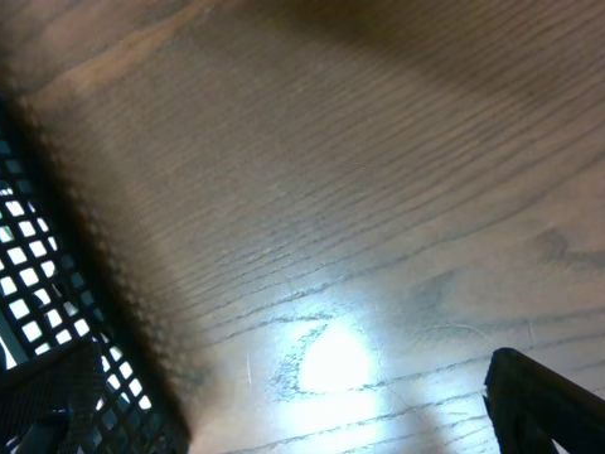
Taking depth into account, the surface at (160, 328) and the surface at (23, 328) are 9 cm apart.
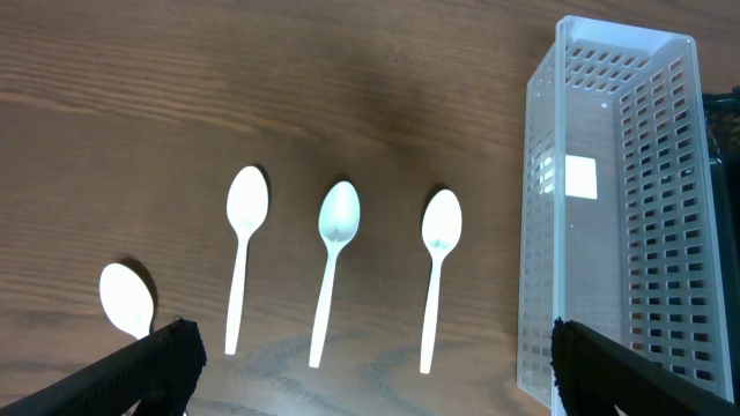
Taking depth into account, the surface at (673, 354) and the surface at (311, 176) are 35 cm apart.
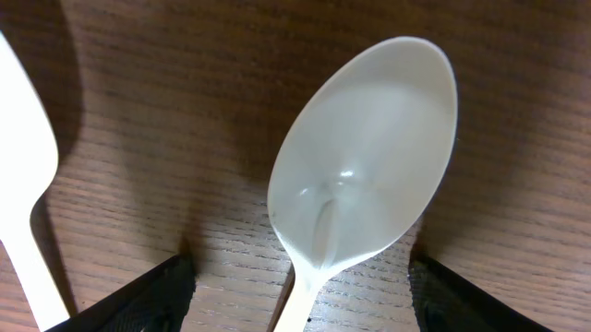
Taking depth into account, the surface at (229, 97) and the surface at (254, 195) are 3 cm apart.
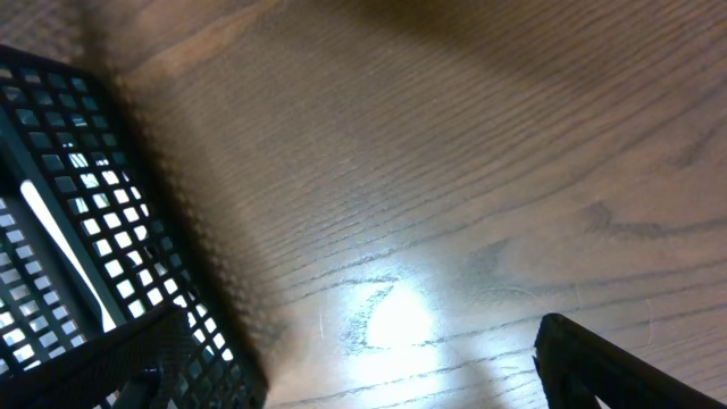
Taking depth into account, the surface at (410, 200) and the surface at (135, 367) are 17 cm apart.
